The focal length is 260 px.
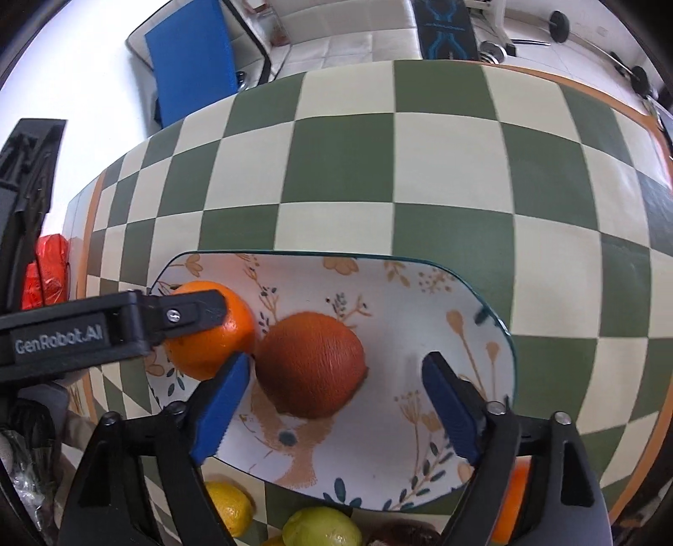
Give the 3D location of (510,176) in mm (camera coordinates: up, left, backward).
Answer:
(71, -115, -130)

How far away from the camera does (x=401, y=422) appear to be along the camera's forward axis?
0.14 m

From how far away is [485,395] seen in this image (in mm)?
112

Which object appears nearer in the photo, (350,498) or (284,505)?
(350,498)

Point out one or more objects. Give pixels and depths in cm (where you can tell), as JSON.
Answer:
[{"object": "red bag", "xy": [46, 272]}, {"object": "bright orange", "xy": [235, 323], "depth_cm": 13.9}, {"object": "lemon", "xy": [229, 508]}, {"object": "floral plate", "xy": [420, 294], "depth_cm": 12.8}, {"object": "darker reddish orange", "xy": [311, 363], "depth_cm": 10.5}, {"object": "green fruit", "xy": [322, 526]}]

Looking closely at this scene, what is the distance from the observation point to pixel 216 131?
0.20m

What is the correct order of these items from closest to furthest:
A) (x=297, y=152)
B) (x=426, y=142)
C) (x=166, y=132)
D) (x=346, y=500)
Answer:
(x=346, y=500) → (x=426, y=142) → (x=297, y=152) → (x=166, y=132)

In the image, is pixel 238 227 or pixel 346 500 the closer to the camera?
pixel 346 500

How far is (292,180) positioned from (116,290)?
27.2 centimetres

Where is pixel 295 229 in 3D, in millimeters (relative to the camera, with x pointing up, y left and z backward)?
(37, 26, -170)

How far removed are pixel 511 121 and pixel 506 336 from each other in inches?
6.06

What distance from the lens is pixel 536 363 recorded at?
0.392 ft

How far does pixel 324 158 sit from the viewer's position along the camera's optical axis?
16.7cm

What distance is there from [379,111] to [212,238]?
0.538 feet

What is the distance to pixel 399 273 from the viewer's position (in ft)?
0.41

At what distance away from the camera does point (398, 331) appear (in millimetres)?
139

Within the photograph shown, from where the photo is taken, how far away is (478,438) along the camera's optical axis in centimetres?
6.0

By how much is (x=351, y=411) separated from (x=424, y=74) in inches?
10.01
